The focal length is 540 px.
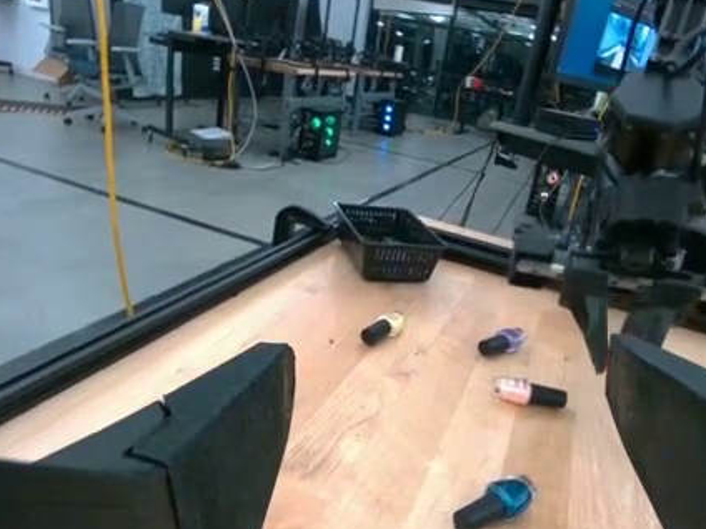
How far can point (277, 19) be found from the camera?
4.838m

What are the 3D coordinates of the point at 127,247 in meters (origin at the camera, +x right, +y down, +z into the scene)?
(-1.079, -0.085, 2.693)

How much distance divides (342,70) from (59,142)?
2.410 metres

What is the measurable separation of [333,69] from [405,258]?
4.618 metres

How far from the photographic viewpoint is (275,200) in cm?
372.3

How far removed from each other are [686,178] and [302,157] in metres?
4.832

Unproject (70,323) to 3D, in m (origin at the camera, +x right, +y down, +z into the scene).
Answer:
(-1.003, 0.211, 2.015)

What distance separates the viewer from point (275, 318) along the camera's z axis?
21.14 inches

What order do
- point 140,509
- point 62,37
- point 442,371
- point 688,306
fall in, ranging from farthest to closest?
1. point 62,37
2. point 442,371
3. point 688,306
4. point 140,509

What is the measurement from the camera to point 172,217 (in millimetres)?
3181

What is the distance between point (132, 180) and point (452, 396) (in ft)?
11.948

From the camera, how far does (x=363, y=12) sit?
5.285 metres

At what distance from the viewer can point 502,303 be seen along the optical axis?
0.647m

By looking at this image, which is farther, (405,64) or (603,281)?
(405,64)

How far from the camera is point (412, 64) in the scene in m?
5.531

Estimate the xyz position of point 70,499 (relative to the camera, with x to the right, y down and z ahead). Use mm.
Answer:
(-23, 19, 46)

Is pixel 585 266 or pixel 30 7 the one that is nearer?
pixel 585 266

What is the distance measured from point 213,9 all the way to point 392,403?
4593 mm

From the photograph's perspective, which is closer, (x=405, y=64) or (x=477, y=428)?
(x=477, y=428)

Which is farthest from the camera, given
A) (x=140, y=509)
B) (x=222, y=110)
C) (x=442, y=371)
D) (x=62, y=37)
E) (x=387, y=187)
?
(x=62, y=37)

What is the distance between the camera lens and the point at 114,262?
8.307 feet

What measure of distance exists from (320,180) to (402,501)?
418.4cm

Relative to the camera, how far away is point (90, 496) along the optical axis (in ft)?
0.161
